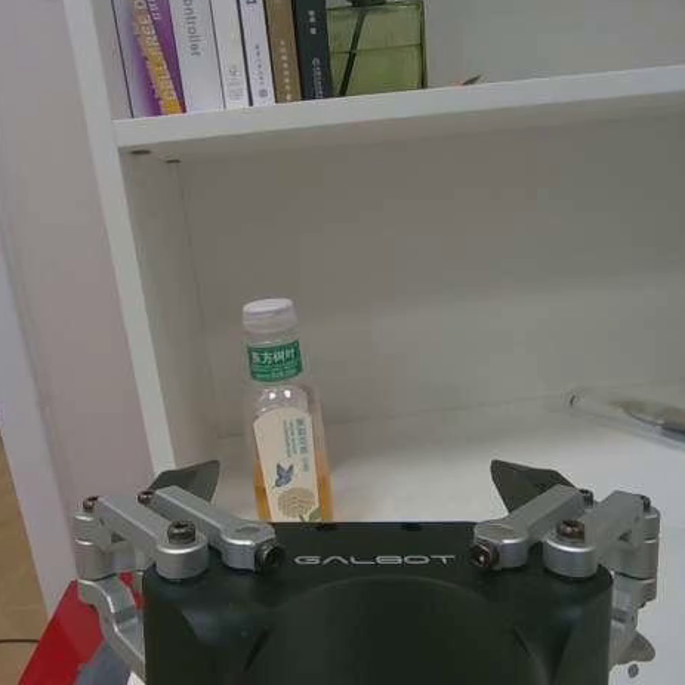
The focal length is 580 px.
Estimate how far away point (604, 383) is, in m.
0.741
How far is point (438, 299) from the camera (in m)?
0.697
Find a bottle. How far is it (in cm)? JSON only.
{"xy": [283, 407], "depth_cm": 43.9}
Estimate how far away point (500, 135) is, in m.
0.654
